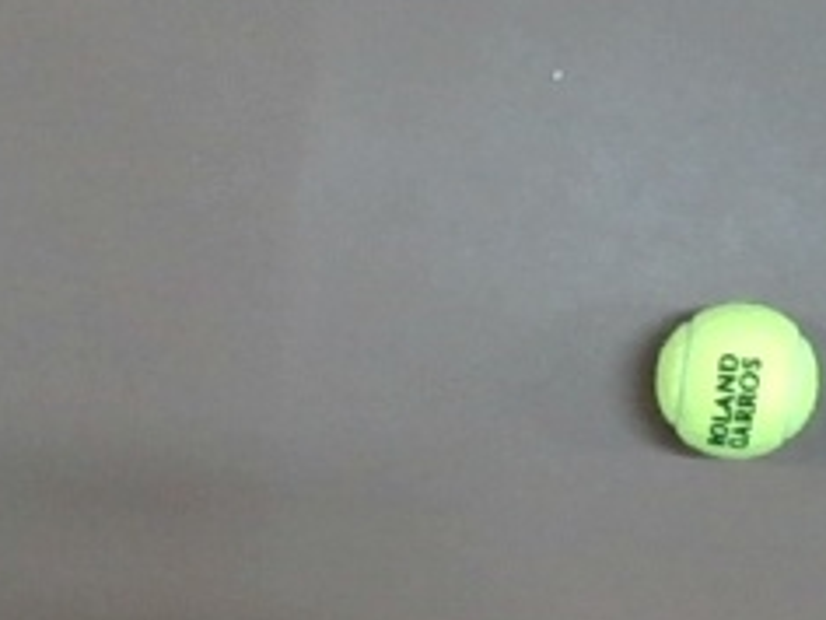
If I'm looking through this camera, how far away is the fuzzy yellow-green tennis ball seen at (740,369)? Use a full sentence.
Relative to the camera, the fuzzy yellow-green tennis ball seen at (740,369) sits at a depth of 22.5 in.
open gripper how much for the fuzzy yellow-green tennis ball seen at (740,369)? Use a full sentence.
The fuzzy yellow-green tennis ball seen at (740,369) is roughly 2.6 in across.
